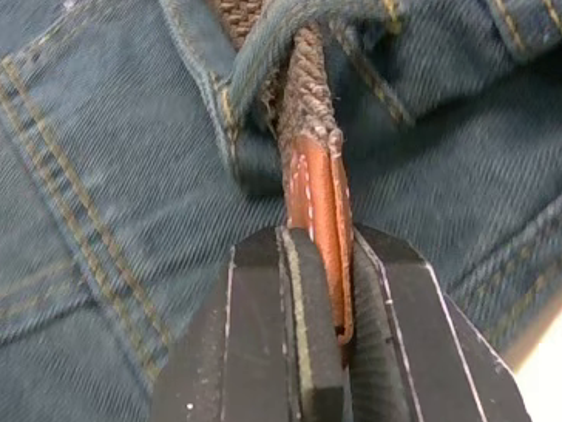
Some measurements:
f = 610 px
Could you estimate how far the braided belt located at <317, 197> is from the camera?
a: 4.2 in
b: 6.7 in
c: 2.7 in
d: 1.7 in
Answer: a
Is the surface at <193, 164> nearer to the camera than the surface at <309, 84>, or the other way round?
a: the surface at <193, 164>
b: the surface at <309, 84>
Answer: b
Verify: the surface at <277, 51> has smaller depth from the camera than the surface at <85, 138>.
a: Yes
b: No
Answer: a
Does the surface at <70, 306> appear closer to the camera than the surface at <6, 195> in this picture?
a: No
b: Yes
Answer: b
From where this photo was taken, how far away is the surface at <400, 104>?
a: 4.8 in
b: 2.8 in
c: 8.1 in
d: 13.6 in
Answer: a
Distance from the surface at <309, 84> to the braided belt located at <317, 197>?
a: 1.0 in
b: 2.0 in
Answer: a
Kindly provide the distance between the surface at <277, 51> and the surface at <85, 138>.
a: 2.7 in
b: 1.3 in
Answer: a
